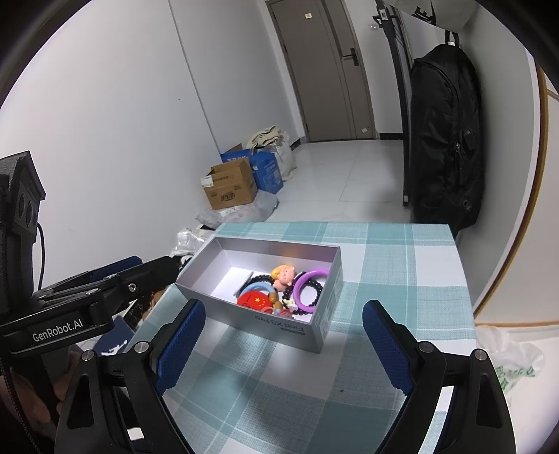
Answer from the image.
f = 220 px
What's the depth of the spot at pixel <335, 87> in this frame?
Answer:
1.860 m
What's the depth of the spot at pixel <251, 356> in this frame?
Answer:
0.208 m
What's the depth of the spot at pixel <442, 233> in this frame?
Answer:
0.266 m
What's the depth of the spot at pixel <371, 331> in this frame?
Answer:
0.094 m
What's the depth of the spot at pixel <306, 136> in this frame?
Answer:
2.402 m
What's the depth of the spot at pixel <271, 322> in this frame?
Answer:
0.180 m
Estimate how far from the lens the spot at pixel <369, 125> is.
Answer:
2.015 m
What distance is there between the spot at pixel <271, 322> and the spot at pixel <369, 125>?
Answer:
2.479 m
